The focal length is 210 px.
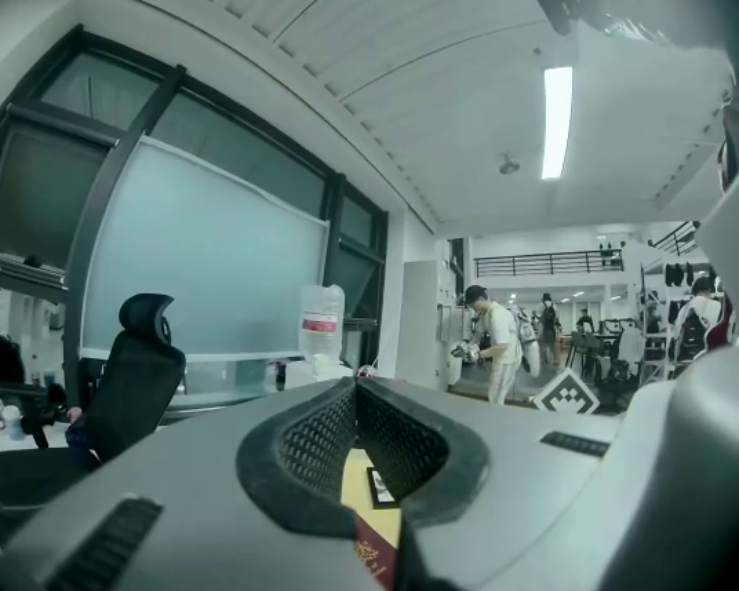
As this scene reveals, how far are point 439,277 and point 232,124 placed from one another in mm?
2375

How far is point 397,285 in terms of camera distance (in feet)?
7.982

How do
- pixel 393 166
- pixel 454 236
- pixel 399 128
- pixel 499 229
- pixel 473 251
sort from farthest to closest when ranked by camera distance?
pixel 473 251, pixel 454 236, pixel 499 229, pixel 393 166, pixel 399 128

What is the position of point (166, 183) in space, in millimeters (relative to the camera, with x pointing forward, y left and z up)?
(775, 1158, 629)

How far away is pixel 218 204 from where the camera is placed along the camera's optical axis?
1065mm

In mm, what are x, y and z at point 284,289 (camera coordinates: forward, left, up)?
(1543, 659, 38)

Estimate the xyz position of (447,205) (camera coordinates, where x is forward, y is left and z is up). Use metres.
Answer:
(2.851, -1.169, 1.304)

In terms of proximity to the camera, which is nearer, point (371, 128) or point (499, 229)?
point (371, 128)

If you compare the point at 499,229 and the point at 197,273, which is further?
the point at 499,229

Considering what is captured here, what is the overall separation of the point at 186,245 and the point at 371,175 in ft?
5.875

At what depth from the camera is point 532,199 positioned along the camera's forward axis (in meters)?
2.304

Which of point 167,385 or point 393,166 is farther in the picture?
point 393,166

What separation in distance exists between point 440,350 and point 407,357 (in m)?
0.381

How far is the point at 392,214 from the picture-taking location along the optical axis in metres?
2.634

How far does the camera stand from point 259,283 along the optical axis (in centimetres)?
136.3

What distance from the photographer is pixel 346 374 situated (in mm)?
1202

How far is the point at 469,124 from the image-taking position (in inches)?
56.38

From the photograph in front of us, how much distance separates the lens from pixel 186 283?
3.121 ft

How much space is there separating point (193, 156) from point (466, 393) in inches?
143.51

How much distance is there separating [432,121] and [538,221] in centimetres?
226.2

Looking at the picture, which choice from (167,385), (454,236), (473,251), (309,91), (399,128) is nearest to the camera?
(167,385)

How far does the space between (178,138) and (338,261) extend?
5.536 feet

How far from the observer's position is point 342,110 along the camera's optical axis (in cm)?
136.7
